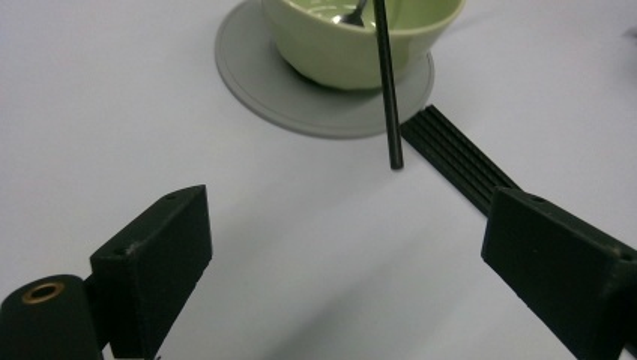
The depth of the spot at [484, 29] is 11.2in.
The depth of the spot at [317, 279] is 6.2in.
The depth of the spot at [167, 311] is 2.6in.
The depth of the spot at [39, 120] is 7.2in.
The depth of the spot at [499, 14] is 11.8in.
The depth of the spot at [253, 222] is 6.6in.
